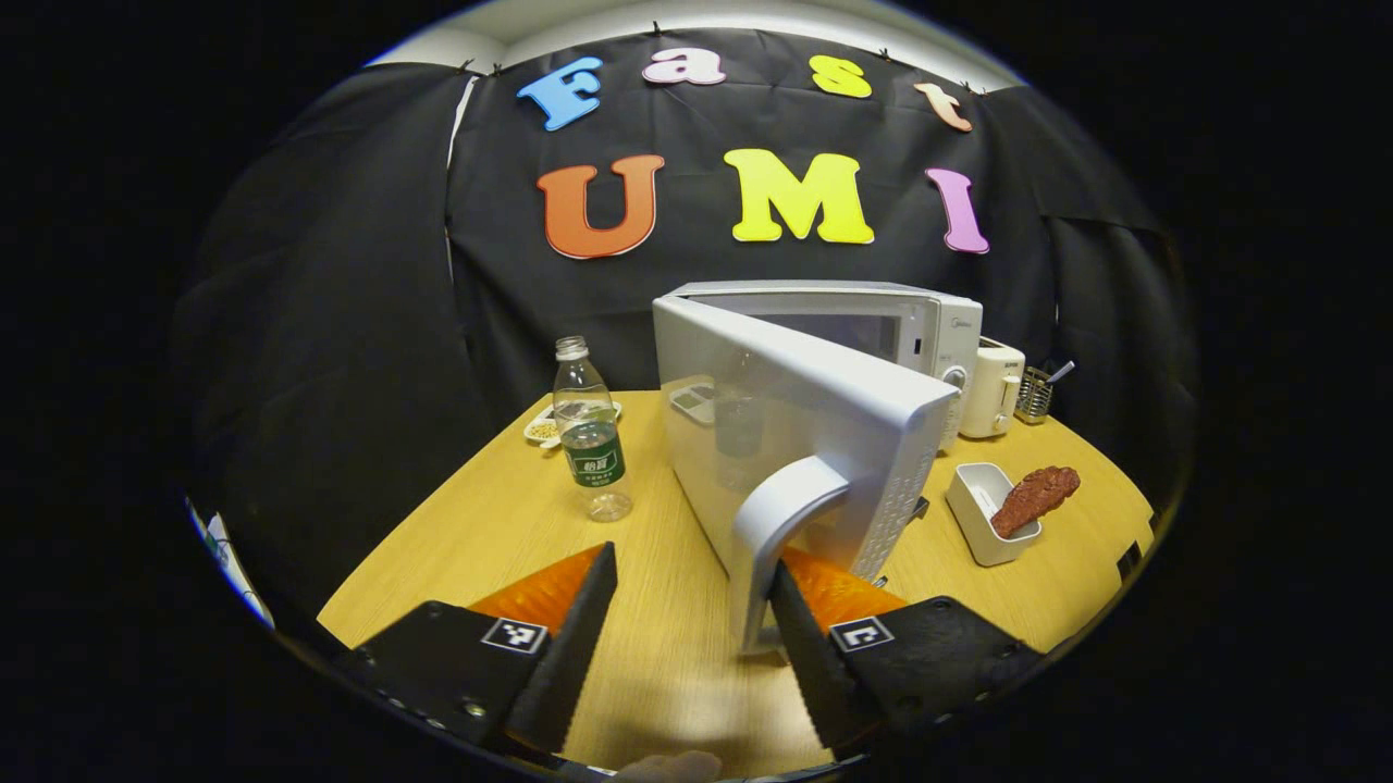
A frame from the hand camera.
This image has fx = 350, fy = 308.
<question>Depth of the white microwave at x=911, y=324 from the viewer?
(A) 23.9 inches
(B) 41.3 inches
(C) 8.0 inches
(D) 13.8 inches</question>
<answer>(D)</answer>
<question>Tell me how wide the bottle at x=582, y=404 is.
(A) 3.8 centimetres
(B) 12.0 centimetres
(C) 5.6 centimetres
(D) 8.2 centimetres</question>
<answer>(C)</answer>
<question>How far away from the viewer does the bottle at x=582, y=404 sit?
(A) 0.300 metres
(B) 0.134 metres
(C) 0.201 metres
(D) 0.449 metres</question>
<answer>(A)</answer>
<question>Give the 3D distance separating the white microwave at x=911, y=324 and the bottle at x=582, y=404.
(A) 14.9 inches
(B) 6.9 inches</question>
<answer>(A)</answer>
